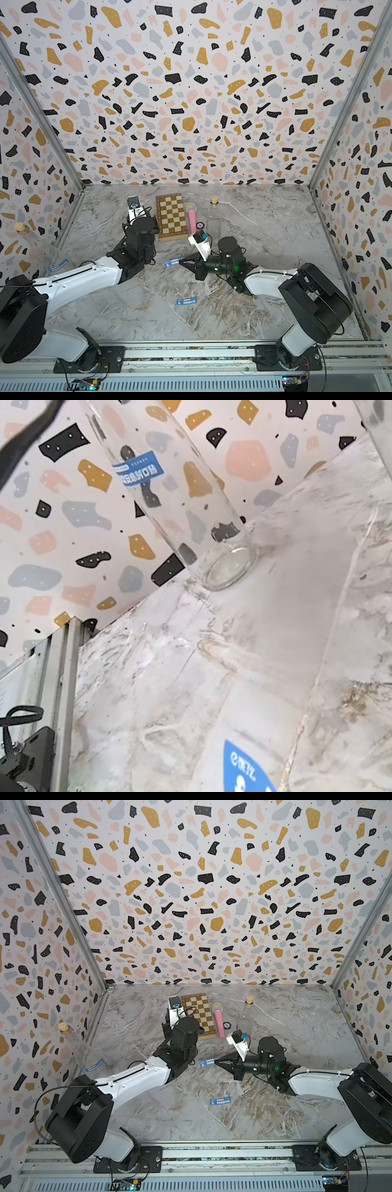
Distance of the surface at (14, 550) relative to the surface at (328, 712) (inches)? 19.4
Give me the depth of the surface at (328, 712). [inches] 11.4
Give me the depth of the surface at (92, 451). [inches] 24.3
